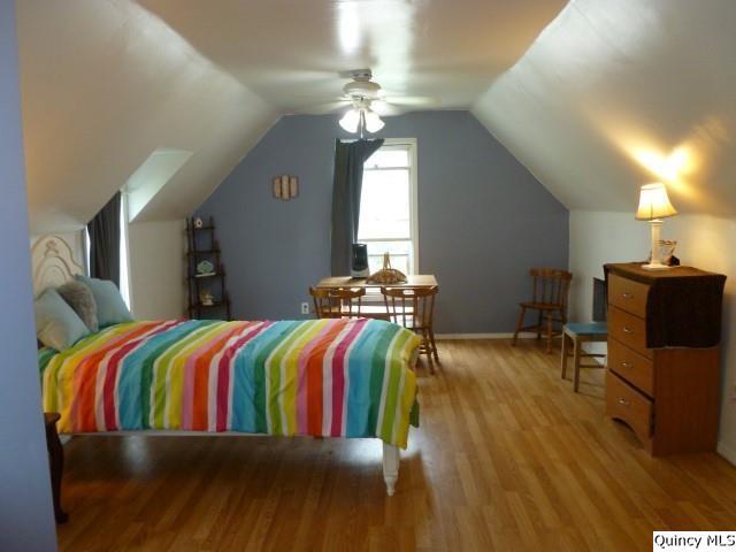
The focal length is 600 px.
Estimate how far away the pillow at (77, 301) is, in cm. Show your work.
Edge pixels: (60, 285), (97, 330)
Physical size ≈ 34.7 cm
Size in the image = √((97 − 60)² + (330 − 285)²) = 58 px
Depth = focal length × physical size ÷ size in the image = 600 × 34.7 ÷ 58 = 359.0 cm
